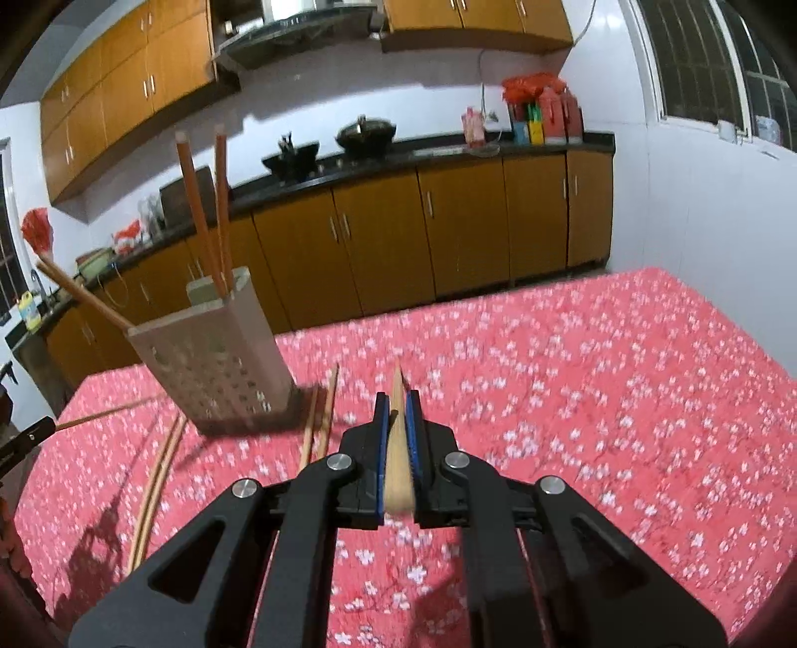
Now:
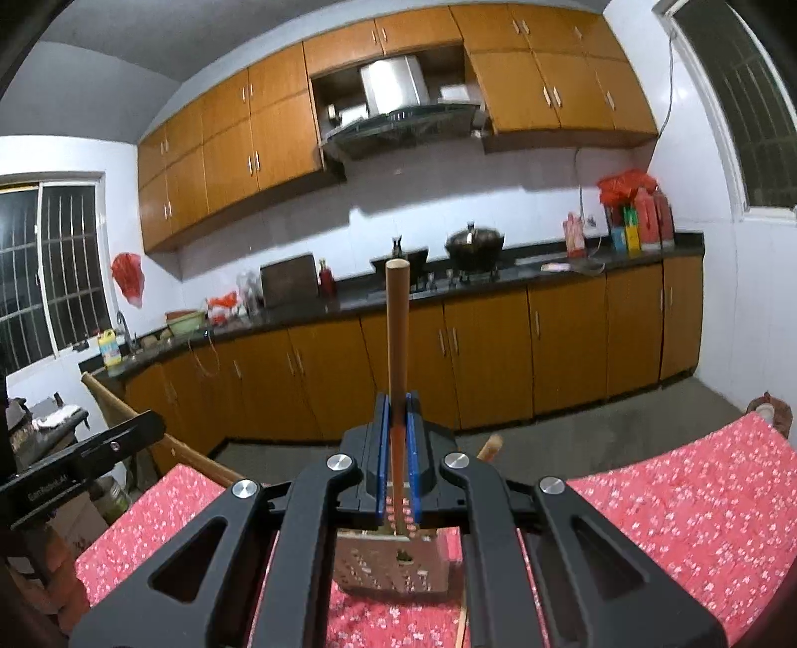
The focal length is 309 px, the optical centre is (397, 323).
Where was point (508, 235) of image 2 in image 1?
[403, 127]
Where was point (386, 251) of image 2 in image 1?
[277, 149]
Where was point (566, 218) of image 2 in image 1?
[465, 111]
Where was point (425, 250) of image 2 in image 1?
[315, 144]
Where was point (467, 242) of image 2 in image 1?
[357, 132]
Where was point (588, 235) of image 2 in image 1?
[489, 129]
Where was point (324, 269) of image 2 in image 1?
[220, 178]
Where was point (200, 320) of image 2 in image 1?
[107, 256]
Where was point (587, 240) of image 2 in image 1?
[487, 132]
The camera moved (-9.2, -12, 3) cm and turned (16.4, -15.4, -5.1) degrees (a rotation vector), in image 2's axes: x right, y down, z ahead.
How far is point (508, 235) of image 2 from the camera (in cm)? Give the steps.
Match in image 1: (403, 127)
Lens distortion: too large to triangulate
Depth ≈ 169.4 cm
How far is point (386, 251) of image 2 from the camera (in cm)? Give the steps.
Match in image 1: (277, 149)
Lens distortion: too large to triangulate
Depth ≈ 182.4 cm
